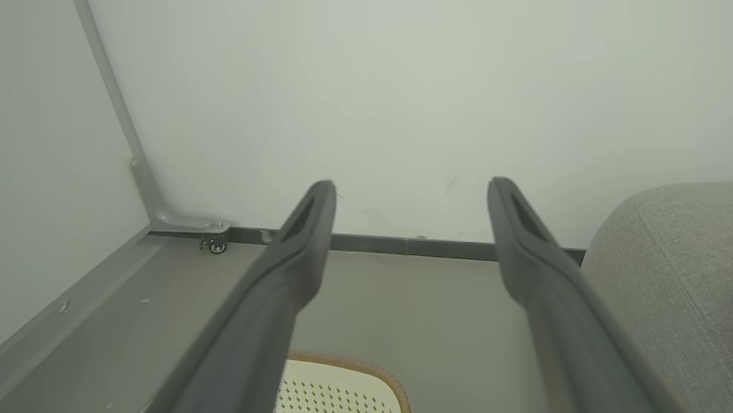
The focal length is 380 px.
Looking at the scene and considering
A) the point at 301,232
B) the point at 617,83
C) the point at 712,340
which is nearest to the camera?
the point at 301,232

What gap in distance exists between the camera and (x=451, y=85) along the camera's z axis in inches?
29.21

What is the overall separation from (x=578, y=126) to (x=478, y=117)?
191mm

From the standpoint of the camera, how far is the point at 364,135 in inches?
33.48

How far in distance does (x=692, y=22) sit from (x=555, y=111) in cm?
24.6

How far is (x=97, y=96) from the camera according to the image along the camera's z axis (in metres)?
0.936

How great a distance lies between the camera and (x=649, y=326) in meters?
0.358

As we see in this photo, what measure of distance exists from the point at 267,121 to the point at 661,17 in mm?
786

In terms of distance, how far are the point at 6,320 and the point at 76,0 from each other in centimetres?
68.7

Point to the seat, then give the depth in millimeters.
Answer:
(671,272), 362 millimeters

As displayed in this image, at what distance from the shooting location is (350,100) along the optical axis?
81.9cm

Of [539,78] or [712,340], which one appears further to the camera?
[539,78]

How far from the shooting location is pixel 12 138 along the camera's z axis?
0.759 meters

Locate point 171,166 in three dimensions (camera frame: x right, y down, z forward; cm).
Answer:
(-51.7, -10.6, 105.2)

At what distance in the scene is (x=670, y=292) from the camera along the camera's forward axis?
0.351 meters

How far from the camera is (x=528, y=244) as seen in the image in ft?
0.269

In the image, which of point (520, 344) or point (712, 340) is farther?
point (520, 344)

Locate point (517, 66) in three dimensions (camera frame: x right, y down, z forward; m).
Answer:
(0.278, -0.259, 0.691)
